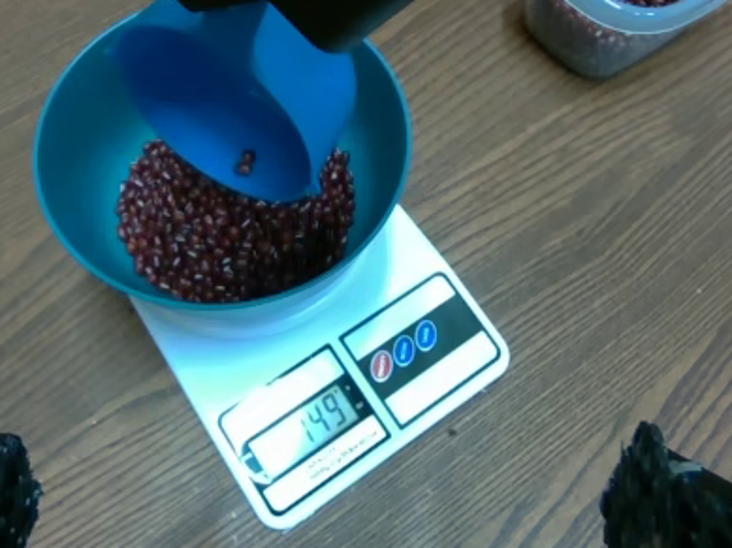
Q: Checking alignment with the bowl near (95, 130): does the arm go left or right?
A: Left
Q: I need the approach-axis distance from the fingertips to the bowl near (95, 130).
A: Approx. 23.1 cm
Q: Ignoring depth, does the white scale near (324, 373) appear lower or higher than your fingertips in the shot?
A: Higher
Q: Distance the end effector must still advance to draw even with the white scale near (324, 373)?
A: Approx. 18.2 cm
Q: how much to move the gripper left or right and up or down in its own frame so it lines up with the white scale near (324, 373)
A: Left by 0.4 cm, then down by 11.9 cm
